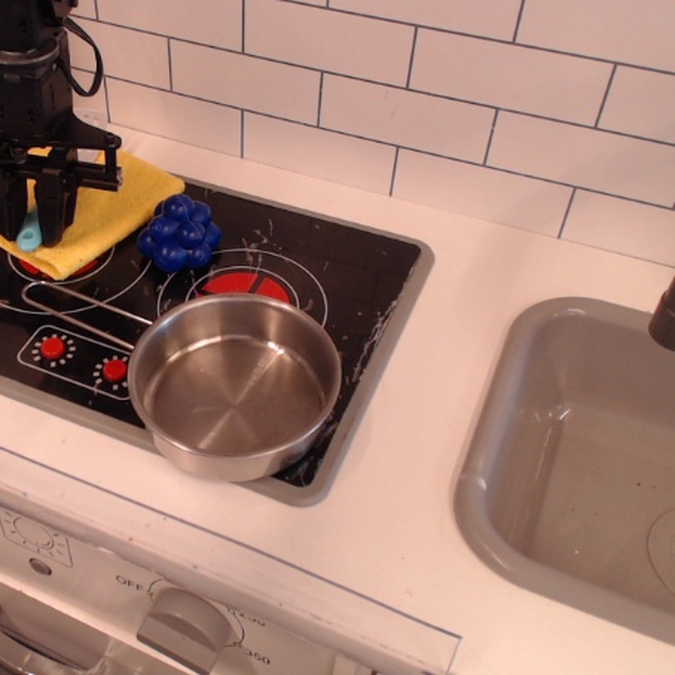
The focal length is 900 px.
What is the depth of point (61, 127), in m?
0.480
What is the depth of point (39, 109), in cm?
45.7
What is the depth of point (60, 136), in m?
0.472
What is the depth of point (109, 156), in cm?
47.5
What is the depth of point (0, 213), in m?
0.498
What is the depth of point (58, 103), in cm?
47.9
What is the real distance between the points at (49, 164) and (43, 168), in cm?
0.5
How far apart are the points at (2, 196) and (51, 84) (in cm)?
6.8
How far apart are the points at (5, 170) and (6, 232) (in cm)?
3.9
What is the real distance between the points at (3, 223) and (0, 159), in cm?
3.7
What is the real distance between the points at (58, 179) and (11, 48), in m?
0.071
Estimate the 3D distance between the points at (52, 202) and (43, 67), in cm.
7.3
